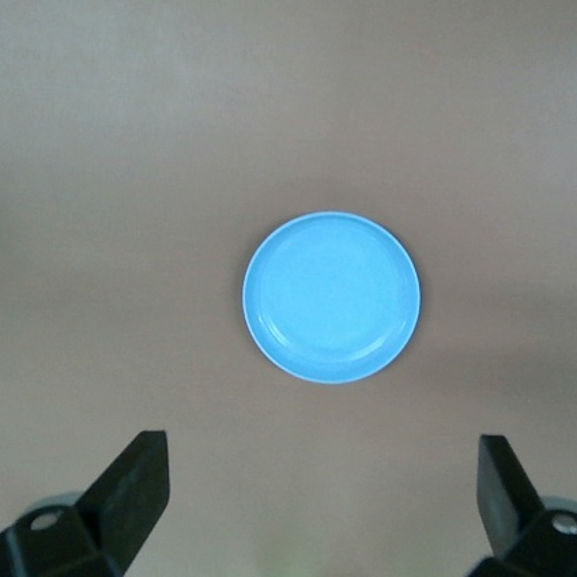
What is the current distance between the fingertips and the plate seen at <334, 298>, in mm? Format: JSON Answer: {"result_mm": 444}
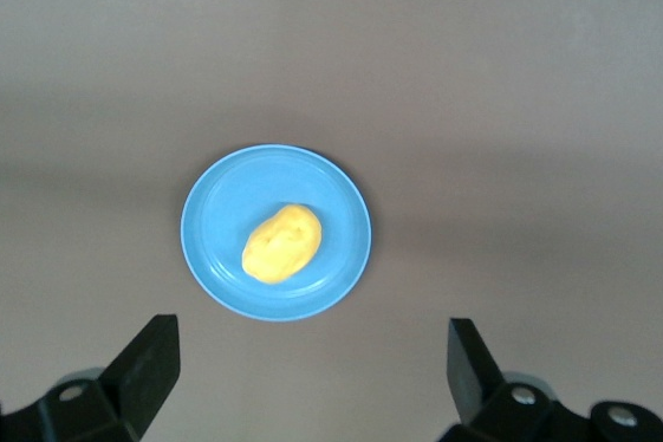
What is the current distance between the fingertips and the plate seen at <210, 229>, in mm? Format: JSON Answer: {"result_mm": 355}
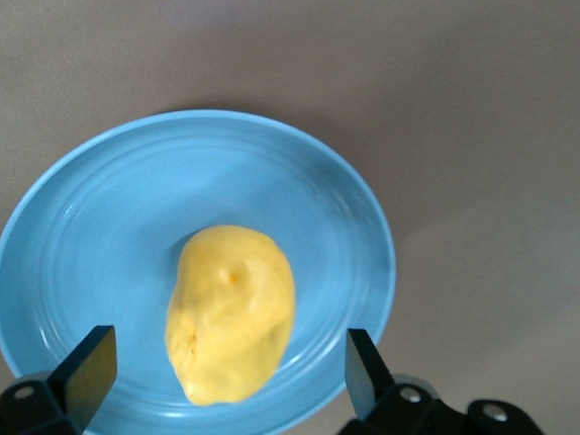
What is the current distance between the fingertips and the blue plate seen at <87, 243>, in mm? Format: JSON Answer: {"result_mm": 89}
